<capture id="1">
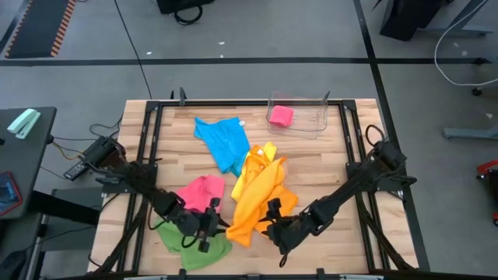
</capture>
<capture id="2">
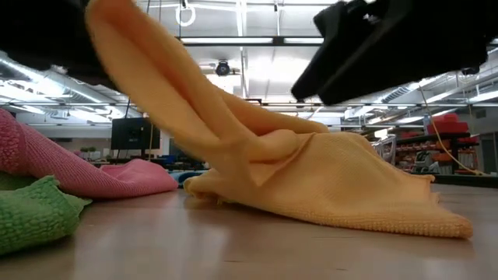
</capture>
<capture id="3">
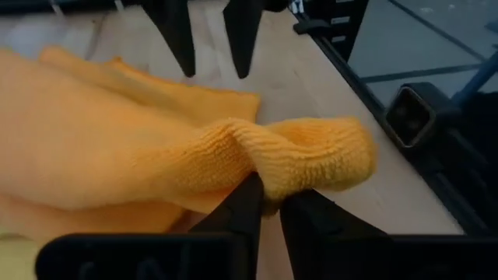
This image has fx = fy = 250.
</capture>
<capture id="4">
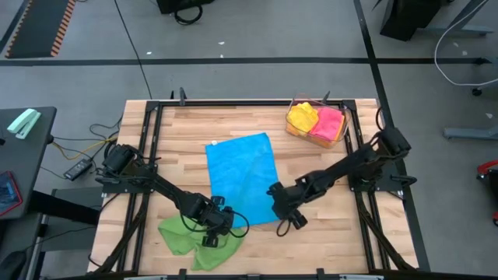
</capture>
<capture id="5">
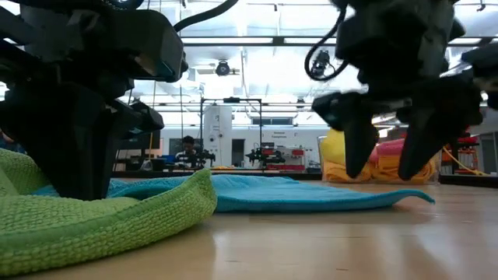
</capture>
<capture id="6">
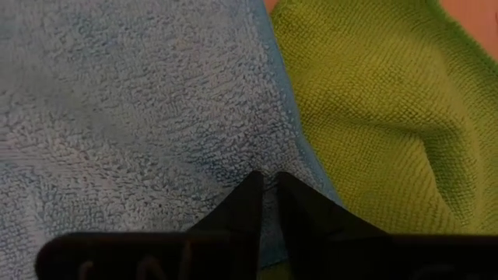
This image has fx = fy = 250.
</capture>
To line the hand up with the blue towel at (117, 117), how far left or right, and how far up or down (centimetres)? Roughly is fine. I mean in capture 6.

6cm to the left / 3cm up

